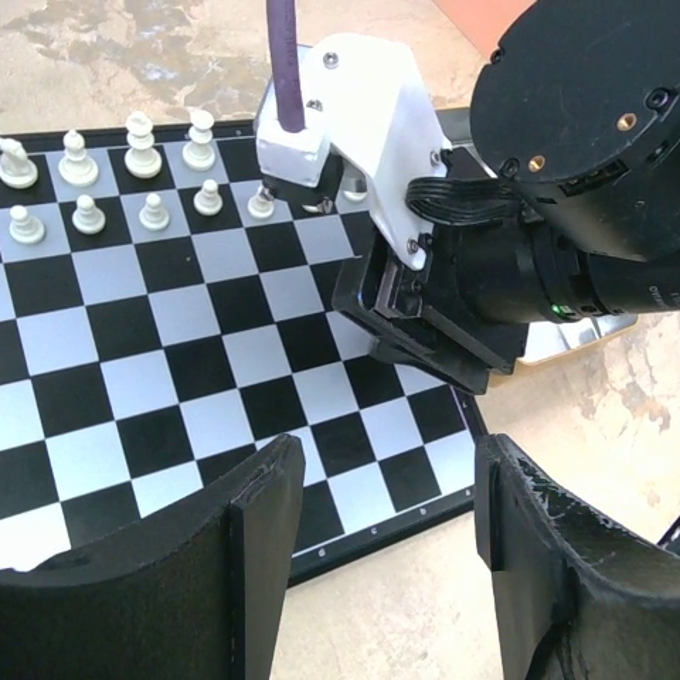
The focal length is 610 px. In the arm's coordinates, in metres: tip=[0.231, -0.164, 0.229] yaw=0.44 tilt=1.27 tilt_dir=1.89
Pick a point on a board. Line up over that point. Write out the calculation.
Board: at (121, 353)
Spot straight below the gripper: (275, 537)
Gap right in the image ≈ -0.090 m
Gap up in the image ≈ 0.089 m
Image right, in the arm's axes = (cos(yaw), sin(yaw)) = (cos(0.44), sin(0.44)) = (0.905, 0.426)
Image up, in the arm's axes = (-sin(yaw), cos(yaw)) = (-0.426, 0.905)
Move = gap right · image right + gap up · image up = -0.090 · (0.905, 0.426) + 0.089 · (-0.426, 0.905) = (-0.119, 0.042) m
Target = tip + move = (0.231, -0.164) + (-0.119, 0.042) = (0.112, -0.122) m
Distance to move = √((-0.119)² + 0.042²) = 0.126 m
Lined up to begin with (within 0.02 m)? 0.126 ≥ 0.02, so no
